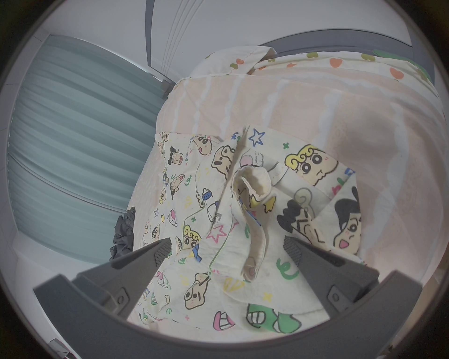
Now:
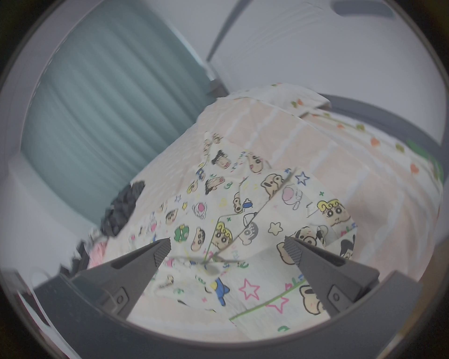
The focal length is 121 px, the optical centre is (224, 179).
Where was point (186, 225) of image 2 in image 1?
[168, 238]
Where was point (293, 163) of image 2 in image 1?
[242, 124]
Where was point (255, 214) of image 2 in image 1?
[216, 203]
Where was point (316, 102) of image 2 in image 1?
[259, 55]
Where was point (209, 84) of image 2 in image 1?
[161, 87]
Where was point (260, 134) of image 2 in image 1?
[202, 112]
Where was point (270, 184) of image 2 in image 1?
[220, 160]
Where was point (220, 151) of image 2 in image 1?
[172, 148]
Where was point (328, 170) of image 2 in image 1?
[287, 113]
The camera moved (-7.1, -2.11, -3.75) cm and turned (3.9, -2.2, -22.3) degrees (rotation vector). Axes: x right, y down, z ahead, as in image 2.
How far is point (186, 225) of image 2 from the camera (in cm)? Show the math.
In image 1: (168, 238)
Lens distortion: too large to triangulate
Depth ~ 28.2 cm
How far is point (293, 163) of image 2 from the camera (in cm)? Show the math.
In image 1: (242, 124)
Lens distortion: too large to triangulate
Depth ~ 21.3 cm
